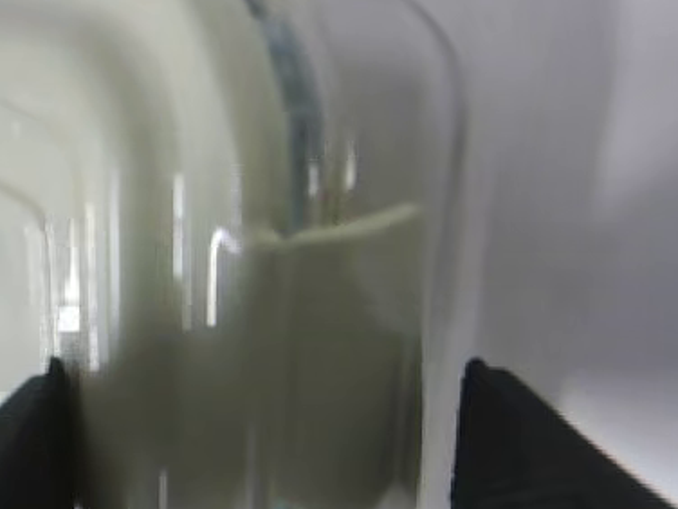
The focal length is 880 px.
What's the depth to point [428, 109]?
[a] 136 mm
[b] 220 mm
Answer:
a
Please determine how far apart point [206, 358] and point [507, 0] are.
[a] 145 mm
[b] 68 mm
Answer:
b
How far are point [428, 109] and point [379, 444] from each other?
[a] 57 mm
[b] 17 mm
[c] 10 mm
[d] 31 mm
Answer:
a
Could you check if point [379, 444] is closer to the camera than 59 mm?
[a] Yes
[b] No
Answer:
b
